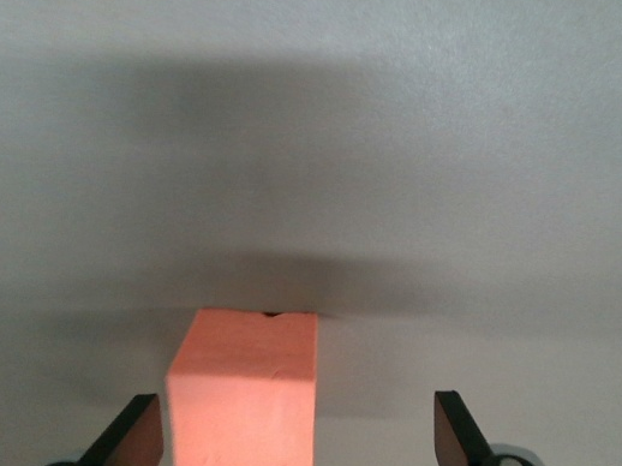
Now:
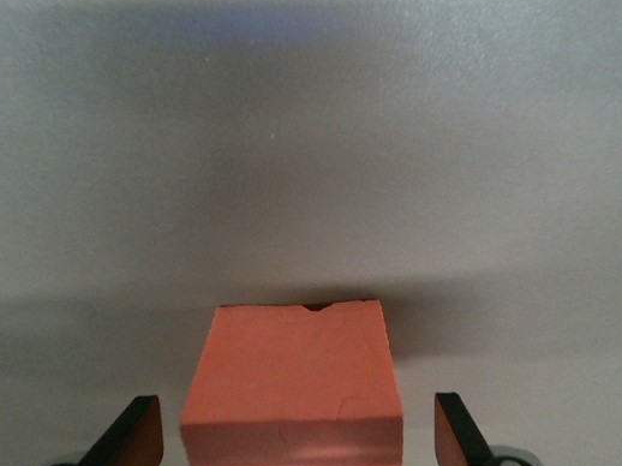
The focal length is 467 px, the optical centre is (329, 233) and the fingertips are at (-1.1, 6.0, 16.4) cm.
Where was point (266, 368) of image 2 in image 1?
[231, 346]
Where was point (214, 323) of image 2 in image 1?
[196, 318]
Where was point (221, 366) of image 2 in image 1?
[200, 343]
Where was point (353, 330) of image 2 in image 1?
[296, 329]
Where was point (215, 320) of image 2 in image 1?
[197, 316]
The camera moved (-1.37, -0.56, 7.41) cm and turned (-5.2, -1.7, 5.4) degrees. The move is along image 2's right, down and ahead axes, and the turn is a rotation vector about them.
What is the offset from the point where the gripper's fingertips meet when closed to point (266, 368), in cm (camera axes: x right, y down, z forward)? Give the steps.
Same point in image 1: (231, 346)
Lens distortion: small
Corrected for the turn = (231, 346) rotated by (5.2, 1.7, -5.4) degrees = (256, 309)
Disparity in y = 309 - 368 = -59 px
Pixels from centre = 309 - 233 = 76 px
Depth = (focal length * move down - pixels from centre * move ahead) / disparity = (467 * (-0.56) - 76 * 7.41) / (-59) = (-261.52 - 563.16) / (-59) = -824.68 / (-59) = 14.0 cm
Right of the camera = (x - centre x) * depth / focal length = (266 - 329) * 14.0 / 467 = -1.9 cm
Down from the camera = (y - centre y) * depth / focal length = (368 - 233) * 14.0 / 467 = 4.0 cm
Offset = (right, down, depth) - fingertips = (-1.9, 4.0, 14.0) - (-1.1, 6.0, 16.4) = (-0.8, -2.0, -2.4) cm
Is that point where the fingertips would close? no
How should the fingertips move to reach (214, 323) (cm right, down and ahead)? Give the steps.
Same point in image 1: (196, 318)
Lens distortion: small
Corrected for the turn = (196, 318) rotated by (5.2, 1.7, -5.4) degrees = (219, 286)
Disparity in y = 286 - 323 = -37 px
Pixels from centre = 286 - 233 = 53 px
Depth = (focal length * move down - pixels from centre * move ahead) / disparity = (467 * (-0.56) - 53 * 7.41) / (-37) = (-261.52 - 392.73) / (-37) = -654.25 / (-37) = 17.7 cm
Right of the camera = (x - centre x) * depth / focal length = (214 - 329) * 17.7 / 467 = -4.4 cm
Down from the camera = (y - centre y) * depth / focal length = (323 - 233) * 17.7 / 467 = 3.4 cm
Offset = (right, down, depth) - fingertips = (-4.4, 3.4, 17.7) - (-1.1, 6.0, 16.4) = (-3.3, -2.6, 1.3) cm
Is that point where the fingertips would close? no
